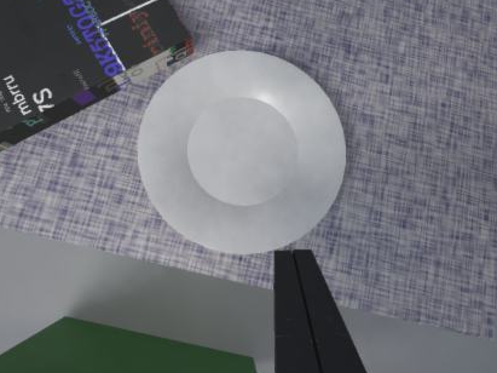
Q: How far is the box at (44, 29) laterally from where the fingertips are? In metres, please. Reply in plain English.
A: The TCP must translate sideways to align with the box at (44, 29), by 0.147 metres left.
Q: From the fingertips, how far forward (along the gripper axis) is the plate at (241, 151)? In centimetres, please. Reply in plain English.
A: The fingertips would draw level with the plate at (241, 151) after a forward move of 11.8 centimetres.
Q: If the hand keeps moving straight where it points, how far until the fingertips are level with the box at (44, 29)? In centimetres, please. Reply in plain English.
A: Only counting the approach direction, the box at (44, 29) is forward of the fingertip plane by 13.6 centimetres.
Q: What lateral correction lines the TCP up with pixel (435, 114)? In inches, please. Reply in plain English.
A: Seen from the wrist camera, pixel (435, 114) is offset from the fingertips by 5.3 inches right.
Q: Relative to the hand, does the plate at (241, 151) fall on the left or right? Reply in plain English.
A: With respect to the fingers, the plate at (241, 151) is located on the left.
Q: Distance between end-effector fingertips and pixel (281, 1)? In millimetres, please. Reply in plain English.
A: Straight-line range from the fingertips to pixel (281, 1): 218 millimetres.
